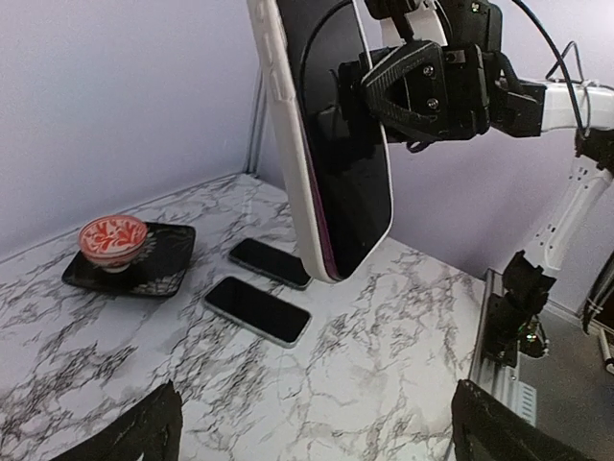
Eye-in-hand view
**Question:** From the wrist camera's view, on which side of the gripper, left or right, could another object sit without sharing the phone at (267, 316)'s side?
**Answer:** Right

**Question:** Moving the small dark tray at (156, 273) away from the photo's centre by pushing: which side is the pusher on, right or left?
**Answer:** Right

